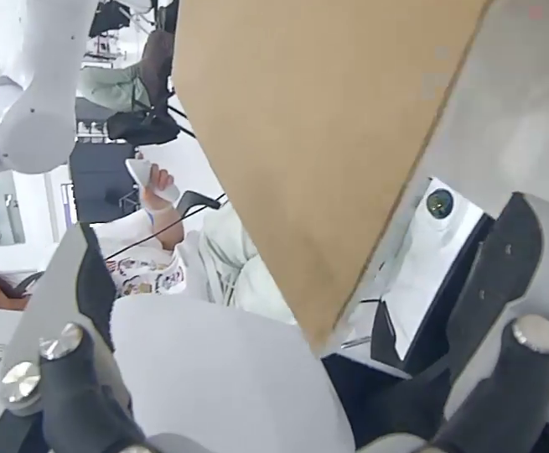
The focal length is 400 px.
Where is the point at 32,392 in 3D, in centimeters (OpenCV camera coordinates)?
(-4.7, 3.2, 7.9)

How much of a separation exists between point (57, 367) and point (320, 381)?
0.284m

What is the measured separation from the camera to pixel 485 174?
0.260 m

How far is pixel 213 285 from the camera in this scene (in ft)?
2.932

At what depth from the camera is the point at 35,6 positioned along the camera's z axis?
0.440 meters

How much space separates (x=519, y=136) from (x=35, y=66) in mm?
526

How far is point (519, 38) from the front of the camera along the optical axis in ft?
0.742

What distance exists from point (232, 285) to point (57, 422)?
84.4cm

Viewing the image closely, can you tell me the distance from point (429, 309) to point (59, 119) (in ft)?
1.688

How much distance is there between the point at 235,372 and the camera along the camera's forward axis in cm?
30.0

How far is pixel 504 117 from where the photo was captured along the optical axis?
24.2 centimetres

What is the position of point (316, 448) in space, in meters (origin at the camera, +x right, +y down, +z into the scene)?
(0.027, 0.154, 0.282)

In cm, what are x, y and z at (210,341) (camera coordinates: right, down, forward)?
(-5.1, 8.7, 31.4)

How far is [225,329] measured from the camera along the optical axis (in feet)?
1.088

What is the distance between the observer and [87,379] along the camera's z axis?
76 millimetres

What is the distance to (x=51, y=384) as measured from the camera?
75 mm
